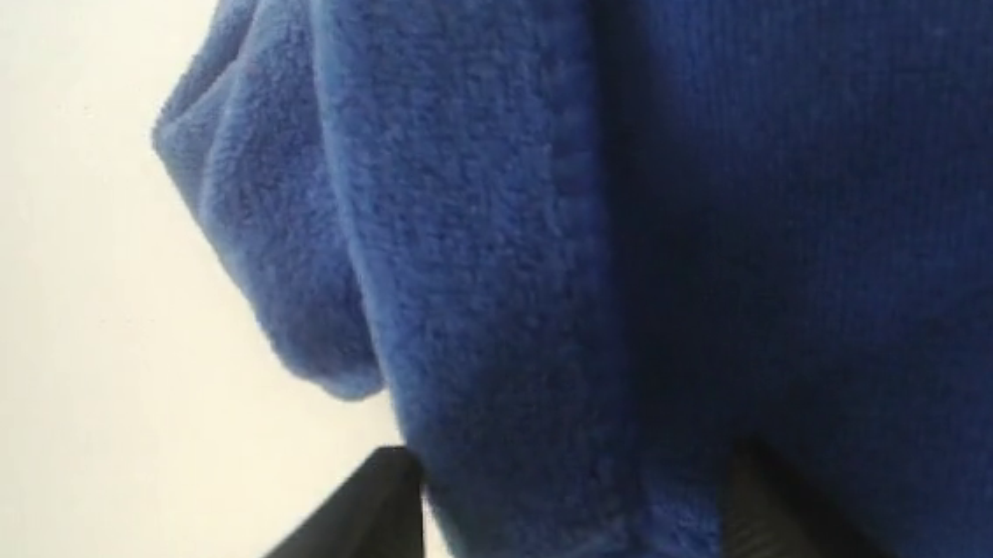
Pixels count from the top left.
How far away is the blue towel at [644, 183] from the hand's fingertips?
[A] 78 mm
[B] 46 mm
B
